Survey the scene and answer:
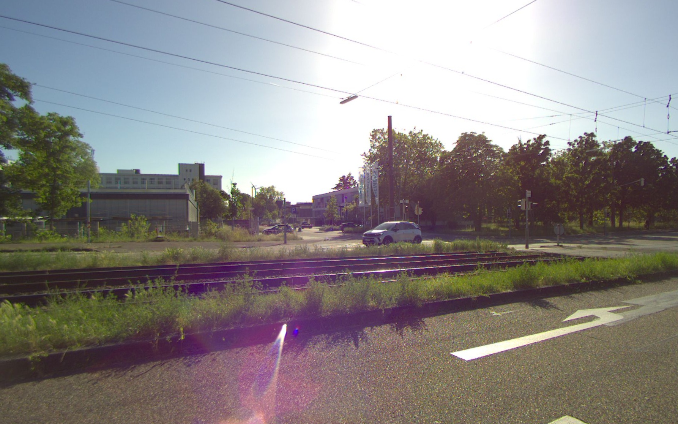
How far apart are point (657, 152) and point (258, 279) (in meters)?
82.3

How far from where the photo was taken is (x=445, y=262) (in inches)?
500

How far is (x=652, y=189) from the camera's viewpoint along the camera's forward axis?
6675 cm

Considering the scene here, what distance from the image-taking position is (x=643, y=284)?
8814mm

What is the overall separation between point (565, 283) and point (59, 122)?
26384mm

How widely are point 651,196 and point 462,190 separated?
3632cm

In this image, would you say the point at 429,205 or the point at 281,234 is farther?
the point at 429,205

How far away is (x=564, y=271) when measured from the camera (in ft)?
28.3

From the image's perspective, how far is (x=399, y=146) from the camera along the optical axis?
61.1 metres

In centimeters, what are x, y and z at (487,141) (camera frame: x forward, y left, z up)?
(4840, -1904, 865)

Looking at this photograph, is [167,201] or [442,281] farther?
[167,201]

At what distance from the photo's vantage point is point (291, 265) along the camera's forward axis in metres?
12.2

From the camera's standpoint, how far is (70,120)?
24.1 metres

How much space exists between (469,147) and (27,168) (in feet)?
144

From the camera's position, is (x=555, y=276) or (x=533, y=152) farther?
(x=533, y=152)

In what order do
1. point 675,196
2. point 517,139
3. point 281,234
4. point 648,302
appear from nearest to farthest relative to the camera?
point 648,302
point 281,234
point 517,139
point 675,196

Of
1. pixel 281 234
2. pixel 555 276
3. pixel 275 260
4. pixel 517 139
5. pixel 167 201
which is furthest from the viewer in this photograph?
pixel 517 139

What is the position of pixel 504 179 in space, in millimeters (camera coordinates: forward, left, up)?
(45823, -20180, 3752)

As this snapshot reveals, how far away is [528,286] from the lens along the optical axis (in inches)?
294

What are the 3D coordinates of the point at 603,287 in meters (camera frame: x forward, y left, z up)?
(8.29, -5.83, -1.61)

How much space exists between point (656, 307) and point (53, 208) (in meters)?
28.9

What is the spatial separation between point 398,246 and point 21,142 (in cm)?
2186

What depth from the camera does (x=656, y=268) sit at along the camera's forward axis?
1073 centimetres
